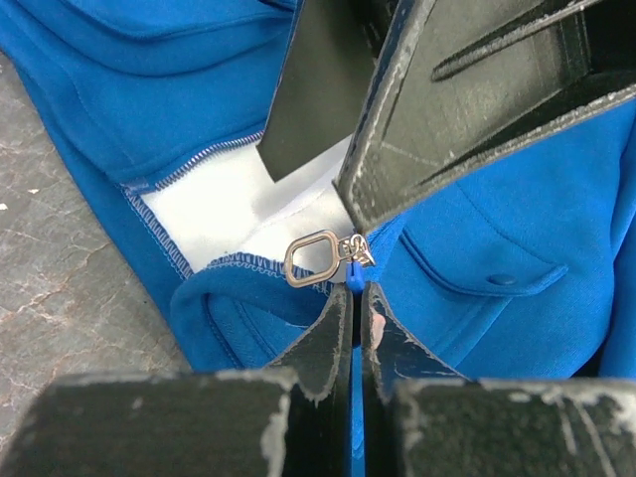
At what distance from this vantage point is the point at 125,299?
8.11 inches

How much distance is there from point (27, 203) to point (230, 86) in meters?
0.121

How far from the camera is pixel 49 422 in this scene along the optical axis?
34 mm

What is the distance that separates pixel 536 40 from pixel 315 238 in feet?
0.309

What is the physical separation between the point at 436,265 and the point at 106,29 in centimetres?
21.7

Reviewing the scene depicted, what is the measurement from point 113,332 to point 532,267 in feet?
0.744

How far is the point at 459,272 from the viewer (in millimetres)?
254

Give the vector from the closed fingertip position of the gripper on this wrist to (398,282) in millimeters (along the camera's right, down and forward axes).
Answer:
(33, 7, 99)

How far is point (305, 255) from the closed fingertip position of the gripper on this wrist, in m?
0.029

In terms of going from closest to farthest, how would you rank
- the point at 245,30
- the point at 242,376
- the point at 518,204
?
the point at 242,376, the point at 245,30, the point at 518,204

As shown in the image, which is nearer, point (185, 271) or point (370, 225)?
point (370, 225)

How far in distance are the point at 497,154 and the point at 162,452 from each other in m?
0.091

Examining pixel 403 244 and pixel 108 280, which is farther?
pixel 403 244

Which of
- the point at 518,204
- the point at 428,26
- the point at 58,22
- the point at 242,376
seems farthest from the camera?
the point at 518,204

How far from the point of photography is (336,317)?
111 millimetres

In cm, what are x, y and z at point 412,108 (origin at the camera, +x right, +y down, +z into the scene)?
(2.0, -2.8, 9.0)

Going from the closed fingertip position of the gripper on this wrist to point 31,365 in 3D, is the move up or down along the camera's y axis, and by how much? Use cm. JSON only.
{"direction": "down", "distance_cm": 3.2}

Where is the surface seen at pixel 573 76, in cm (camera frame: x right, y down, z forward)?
(6.4, -4.1, 10.0)

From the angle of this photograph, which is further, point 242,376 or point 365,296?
point 365,296

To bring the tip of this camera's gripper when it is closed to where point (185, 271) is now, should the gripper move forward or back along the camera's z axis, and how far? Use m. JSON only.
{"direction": "forward", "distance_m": 0.068}

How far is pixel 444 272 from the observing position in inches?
9.97

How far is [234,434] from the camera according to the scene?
0.032 m

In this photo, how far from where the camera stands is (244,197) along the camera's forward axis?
9.54 inches

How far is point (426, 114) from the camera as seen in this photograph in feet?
0.300

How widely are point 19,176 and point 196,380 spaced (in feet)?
0.726

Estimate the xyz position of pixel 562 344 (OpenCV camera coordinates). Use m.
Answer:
(0.133, 0.058, 0.219)

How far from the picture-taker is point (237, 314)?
0.204 metres
